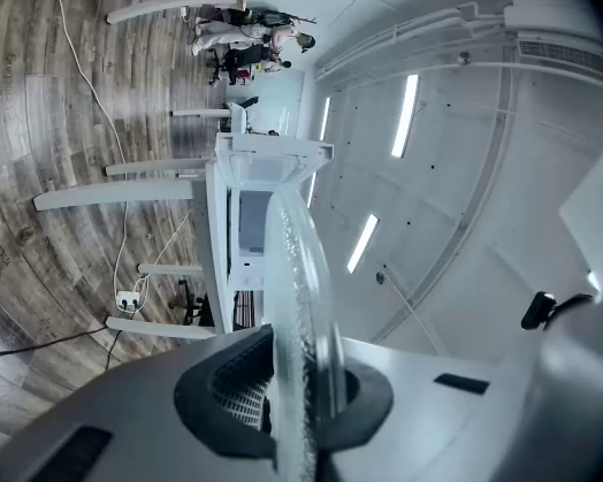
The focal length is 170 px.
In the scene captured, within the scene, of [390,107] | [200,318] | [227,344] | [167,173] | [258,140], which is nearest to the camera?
[227,344]

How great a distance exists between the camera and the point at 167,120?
1.125m

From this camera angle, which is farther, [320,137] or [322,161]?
[320,137]

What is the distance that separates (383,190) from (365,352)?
393.0cm

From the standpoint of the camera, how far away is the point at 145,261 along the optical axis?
1020 mm

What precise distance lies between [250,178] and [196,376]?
1.820 feet

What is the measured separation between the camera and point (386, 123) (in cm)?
307.8

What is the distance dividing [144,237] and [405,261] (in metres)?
3.611

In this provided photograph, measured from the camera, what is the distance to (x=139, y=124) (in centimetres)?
76.5

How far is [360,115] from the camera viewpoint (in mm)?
3728

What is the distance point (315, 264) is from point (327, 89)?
19.784 feet

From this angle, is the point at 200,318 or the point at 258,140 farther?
the point at 200,318

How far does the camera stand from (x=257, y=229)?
0.919 metres

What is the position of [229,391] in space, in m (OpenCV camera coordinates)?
(-0.030, 0.068, 0.059)

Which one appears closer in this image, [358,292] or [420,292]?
[420,292]

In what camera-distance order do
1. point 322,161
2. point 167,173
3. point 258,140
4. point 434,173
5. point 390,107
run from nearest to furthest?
1. point 258,140
2. point 322,161
3. point 167,173
4. point 434,173
5. point 390,107

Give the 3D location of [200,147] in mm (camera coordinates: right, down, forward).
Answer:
(-1487, -1430, 2160)

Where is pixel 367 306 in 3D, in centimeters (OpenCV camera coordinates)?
(140.6, 136.6, 347.8)

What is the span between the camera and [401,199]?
3061 millimetres

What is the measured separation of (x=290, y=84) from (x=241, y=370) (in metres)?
5.854

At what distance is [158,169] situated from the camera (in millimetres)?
667

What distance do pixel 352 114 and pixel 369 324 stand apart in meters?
5.081

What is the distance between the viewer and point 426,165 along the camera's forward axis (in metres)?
2.510
